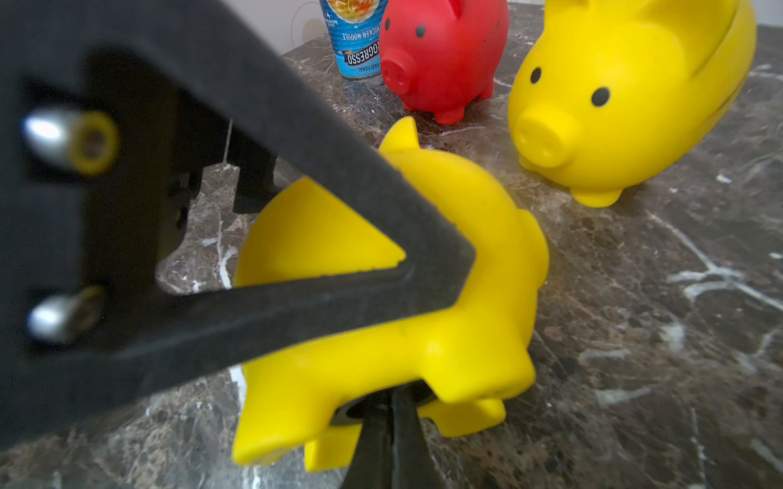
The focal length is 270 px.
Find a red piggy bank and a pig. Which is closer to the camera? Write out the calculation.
Red piggy bank: pixel (441, 38), depth ~ 20.3 cm
Pig: pixel (629, 80), depth ~ 12.3 cm
Depths: 12.3 < 20.3
Closer to the camera: pig
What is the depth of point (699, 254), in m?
0.15
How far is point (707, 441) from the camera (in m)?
0.11
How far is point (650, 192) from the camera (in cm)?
18.2
